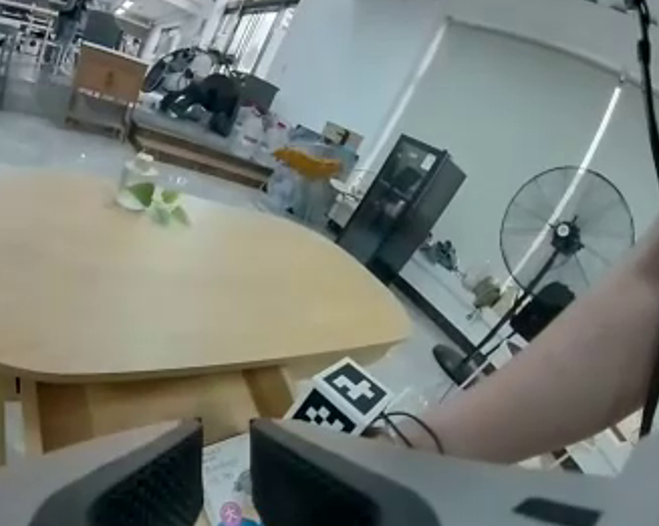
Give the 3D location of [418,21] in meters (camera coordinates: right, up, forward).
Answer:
(1.110, 2.519, 2.880)

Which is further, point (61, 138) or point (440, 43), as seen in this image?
point (440, 43)

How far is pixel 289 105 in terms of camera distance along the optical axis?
13.131ft

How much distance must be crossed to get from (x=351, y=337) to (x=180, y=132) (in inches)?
124.65

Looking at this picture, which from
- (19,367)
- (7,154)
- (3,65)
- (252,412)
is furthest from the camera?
(3,65)

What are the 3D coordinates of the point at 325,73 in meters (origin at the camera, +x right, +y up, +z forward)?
(0.072, 2.417, 3.640)

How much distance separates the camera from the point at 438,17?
9.105 ft

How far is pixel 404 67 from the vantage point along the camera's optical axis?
3.021 meters

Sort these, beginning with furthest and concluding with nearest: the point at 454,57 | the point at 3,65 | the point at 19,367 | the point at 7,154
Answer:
the point at 454,57 > the point at 3,65 > the point at 7,154 > the point at 19,367

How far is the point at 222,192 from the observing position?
99.04 inches

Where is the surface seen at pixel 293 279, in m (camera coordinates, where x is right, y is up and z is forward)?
(-0.070, -0.032, 0.608)

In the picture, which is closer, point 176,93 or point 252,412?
point 252,412

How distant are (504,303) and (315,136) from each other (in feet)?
7.224

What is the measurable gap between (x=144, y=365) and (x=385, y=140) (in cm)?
347.1

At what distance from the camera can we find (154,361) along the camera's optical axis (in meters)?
0.259

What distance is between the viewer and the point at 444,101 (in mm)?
2975

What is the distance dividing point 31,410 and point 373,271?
7.237 feet

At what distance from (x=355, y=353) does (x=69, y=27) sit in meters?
4.580

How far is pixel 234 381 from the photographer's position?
1.452ft

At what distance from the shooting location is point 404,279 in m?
2.826

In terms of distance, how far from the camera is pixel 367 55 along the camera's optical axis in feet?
10.739

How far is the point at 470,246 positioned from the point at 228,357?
110.70 inches
